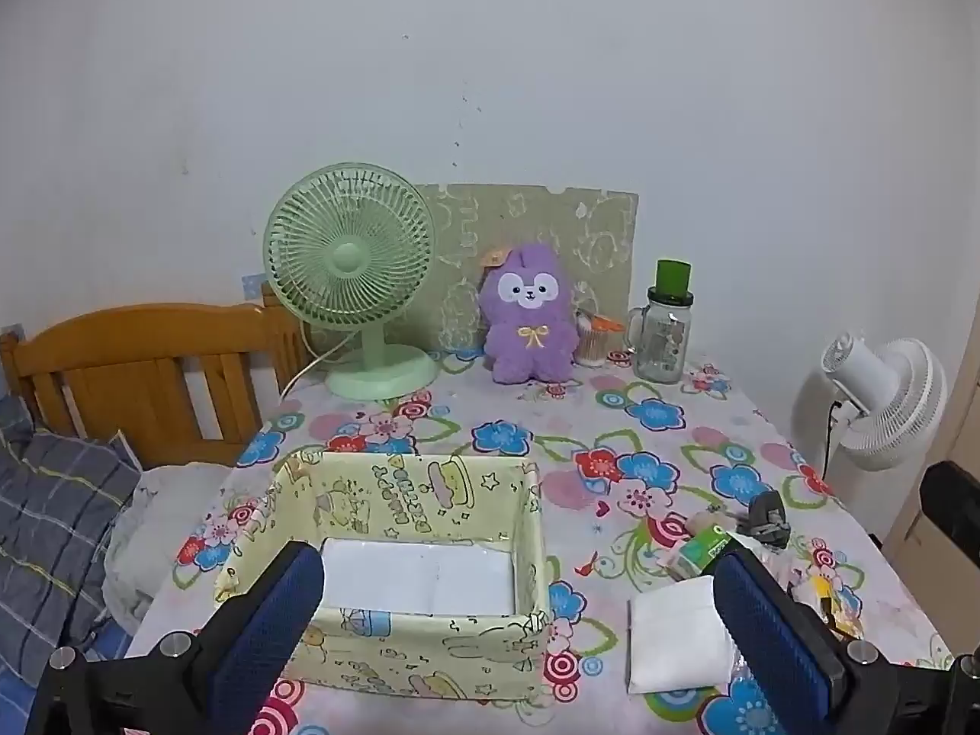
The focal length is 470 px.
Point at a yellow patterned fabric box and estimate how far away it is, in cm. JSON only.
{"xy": [322, 495], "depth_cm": 36.3}
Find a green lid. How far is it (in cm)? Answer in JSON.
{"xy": [670, 271], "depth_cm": 65.0}
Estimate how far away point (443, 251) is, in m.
0.740
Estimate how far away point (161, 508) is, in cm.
52.5
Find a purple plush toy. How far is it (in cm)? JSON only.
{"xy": [526, 296], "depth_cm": 68.6}
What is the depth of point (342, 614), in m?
0.221
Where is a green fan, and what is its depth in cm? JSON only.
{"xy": [352, 234], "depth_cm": 50.0}
